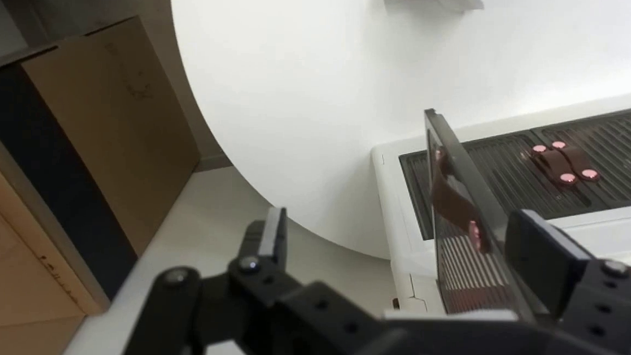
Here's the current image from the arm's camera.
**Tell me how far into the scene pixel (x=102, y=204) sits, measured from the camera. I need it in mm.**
Looks like 993 mm.

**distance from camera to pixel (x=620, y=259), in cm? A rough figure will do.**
38 cm.

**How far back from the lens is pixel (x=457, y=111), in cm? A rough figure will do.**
64 cm, roughly.

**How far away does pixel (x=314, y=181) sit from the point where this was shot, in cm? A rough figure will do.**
It's 72 cm away.

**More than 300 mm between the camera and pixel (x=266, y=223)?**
no

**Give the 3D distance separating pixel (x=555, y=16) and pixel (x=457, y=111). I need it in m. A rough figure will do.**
About 0.18 m apart.

